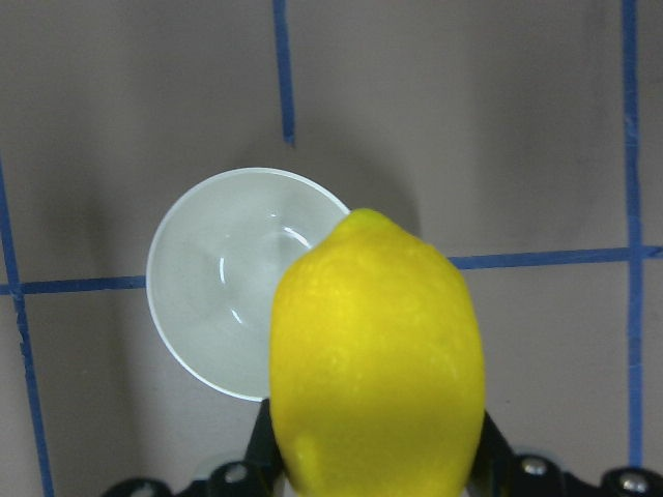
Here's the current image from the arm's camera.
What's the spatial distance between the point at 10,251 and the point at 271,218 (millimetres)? 224 mm
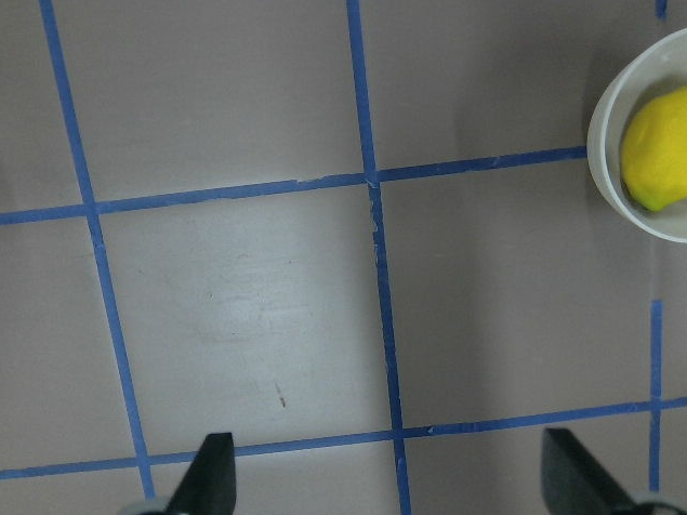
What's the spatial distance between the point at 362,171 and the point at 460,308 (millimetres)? 148 mm
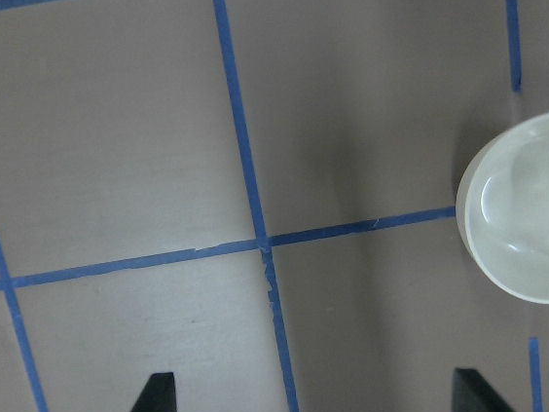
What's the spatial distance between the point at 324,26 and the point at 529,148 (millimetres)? 209 mm
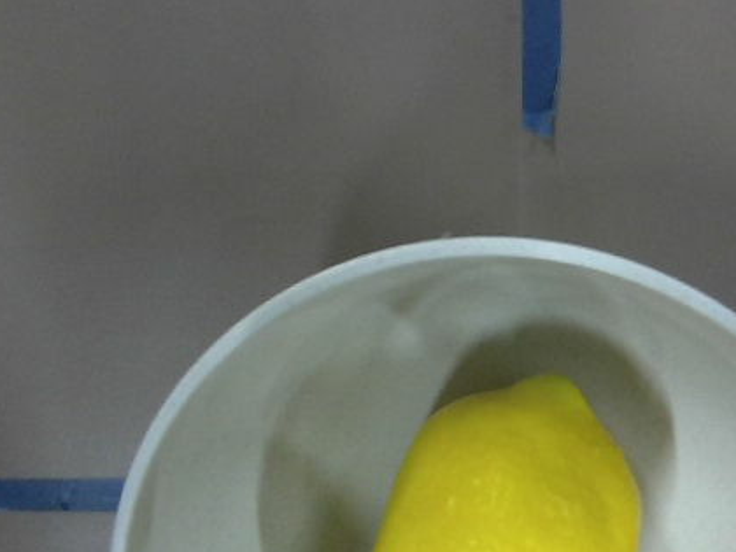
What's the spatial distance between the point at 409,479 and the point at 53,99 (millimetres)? 140 mm
